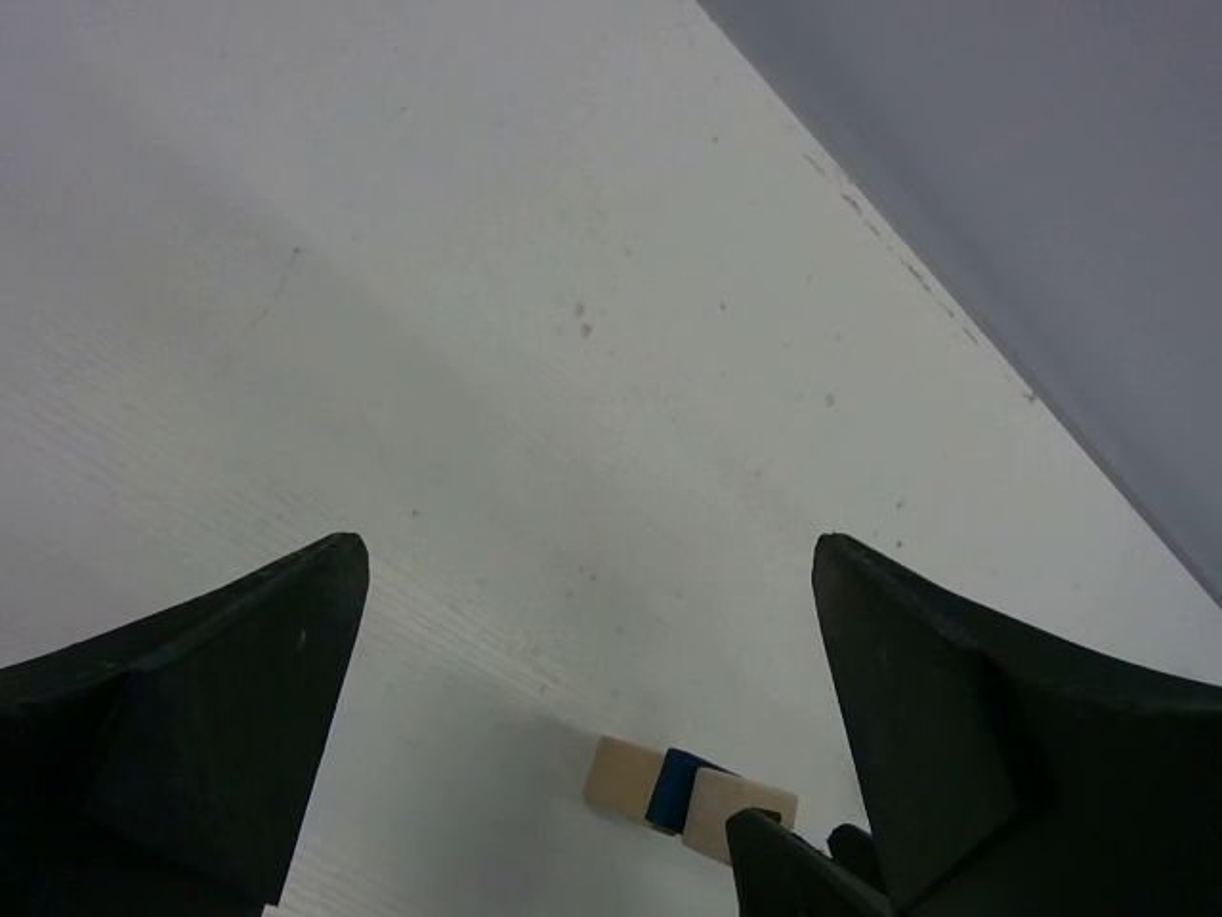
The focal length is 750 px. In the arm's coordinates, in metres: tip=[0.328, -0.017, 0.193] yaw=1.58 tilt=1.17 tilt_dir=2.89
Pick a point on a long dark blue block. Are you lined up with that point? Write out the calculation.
Long dark blue block: pixel (676, 782)
Spot straight below the gripper: (354, 625)
Gap right in the picture: about 0.123 m
Gap up in the picture: about -0.064 m
Picture right, in the arm's axes = (cos(yaw), sin(yaw)) = (cos(1.58), sin(1.58)) = (-0.009, 1.000)
Picture up, in the arm's axes = (-sin(yaw), cos(yaw)) = (-1.000, -0.009)
Move = gap right * picture right + gap up * picture up = 0.123 * (-0.009, 1.000) + (-0.064) * (-1.000, -0.009) = (0.063, 0.124) m
New position = tip + move = (0.328, -0.017) + (0.063, 0.124) = (0.391, 0.107) m
Distance to move = sqrt(0.063^2 + 0.124^2) = 0.139 m
Lined up (within 0.02 m)? 0.139 >= 0.02, so no
